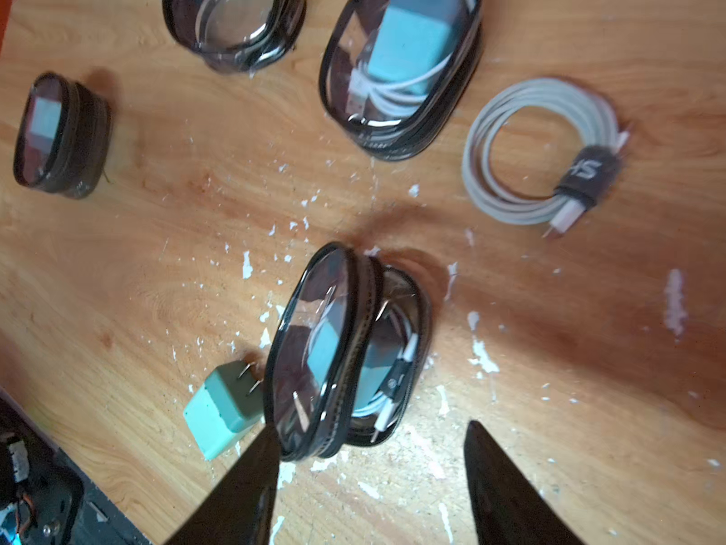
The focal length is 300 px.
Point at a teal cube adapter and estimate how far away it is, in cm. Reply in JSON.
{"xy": [224, 407], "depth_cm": 19.9}
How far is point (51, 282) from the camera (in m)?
0.329
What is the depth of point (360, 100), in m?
0.176
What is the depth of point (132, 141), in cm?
29.4
